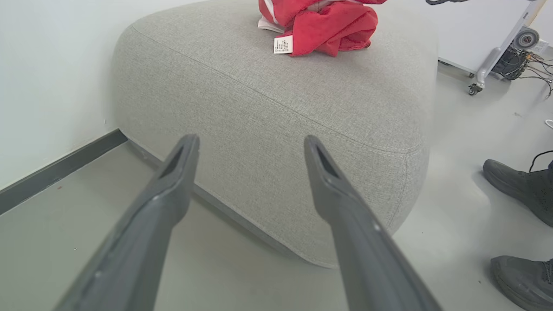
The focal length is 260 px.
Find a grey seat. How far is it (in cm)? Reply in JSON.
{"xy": [279, 101], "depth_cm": 36.0}
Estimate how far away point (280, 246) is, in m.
0.467
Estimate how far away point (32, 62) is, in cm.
41.8
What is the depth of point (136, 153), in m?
0.661
